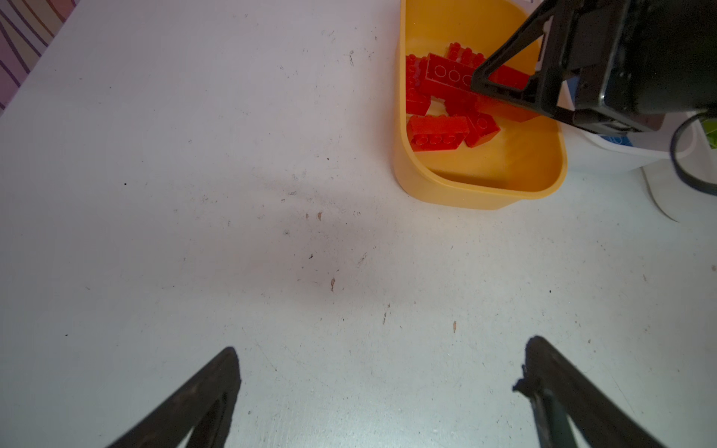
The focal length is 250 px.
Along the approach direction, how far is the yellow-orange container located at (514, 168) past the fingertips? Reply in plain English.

22.1 cm ahead.

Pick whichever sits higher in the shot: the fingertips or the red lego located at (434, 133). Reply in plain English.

The red lego located at (434, 133) is higher in the shot.

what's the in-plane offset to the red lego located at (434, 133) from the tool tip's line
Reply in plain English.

Roughly 8.0 cm to the right and 4.6 cm up.

